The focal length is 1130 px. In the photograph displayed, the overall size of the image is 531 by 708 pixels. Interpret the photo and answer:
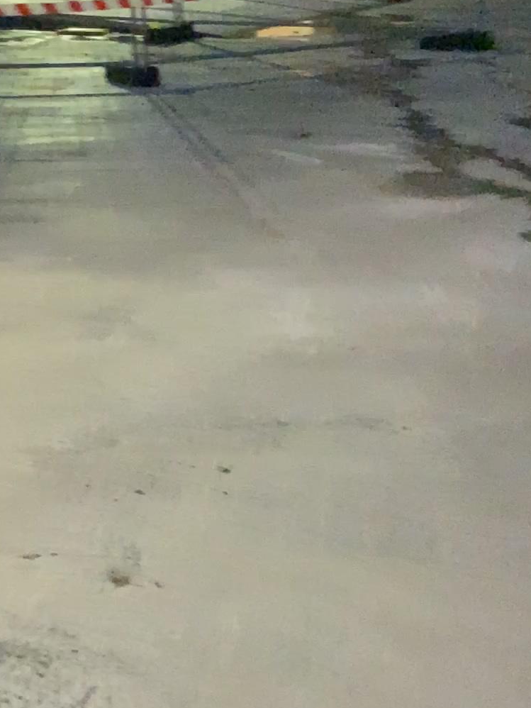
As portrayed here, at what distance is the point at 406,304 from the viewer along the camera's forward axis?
4.34m

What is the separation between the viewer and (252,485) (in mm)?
2993

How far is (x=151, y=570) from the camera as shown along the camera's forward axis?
2.59m

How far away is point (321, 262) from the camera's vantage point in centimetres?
486

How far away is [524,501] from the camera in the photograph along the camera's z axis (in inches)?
116

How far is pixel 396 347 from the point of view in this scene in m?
3.93

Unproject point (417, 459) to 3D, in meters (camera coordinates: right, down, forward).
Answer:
(0.42, 0.29, 3.16)

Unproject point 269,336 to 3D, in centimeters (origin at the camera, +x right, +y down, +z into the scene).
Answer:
(1, -6, 403)

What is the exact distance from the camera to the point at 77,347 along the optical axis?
394 cm

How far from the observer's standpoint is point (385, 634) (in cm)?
239

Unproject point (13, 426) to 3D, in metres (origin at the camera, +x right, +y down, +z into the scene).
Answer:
(-0.75, 0.22, 3.33)

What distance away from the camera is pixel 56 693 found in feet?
7.14
